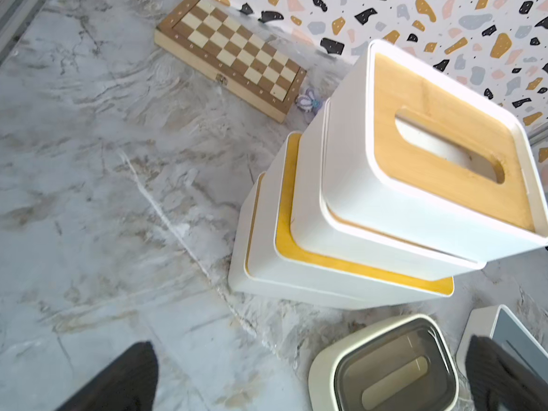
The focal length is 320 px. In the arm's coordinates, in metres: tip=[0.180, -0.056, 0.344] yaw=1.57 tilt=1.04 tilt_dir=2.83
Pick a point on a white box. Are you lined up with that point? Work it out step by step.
White box: at (421, 144)
Going straight down, the gripper lands at: (176, 359)
Gap right in the picture ≈ 0.116 m
Gap up in the picture ≈ 0.133 m
Picture right, in the arm's axes = (cos(yaw), sin(yaw)) = (cos(1.57), sin(1.57)) = (0.001, 1.000)
Picture up, in the arm's axes = (-sin(yaw), cos(yaw)) = (-1.000, 0.001)
Move = gap right × picture right + gap up × picture up = 0.116 × (0.001, 1.000) + 0.133 × (-1.000, 0.001) = (-0.133, 0.116) m
Goal = tip + move = (0.180, -0.056) + (-0.133, 0.116) = (0.047, 0.060) m
Length of the move = √((-0.133)² + 0.116²) = 0.176 m
Lined up (within 0.02 m)? 0.176 ≥ 0.02, so no
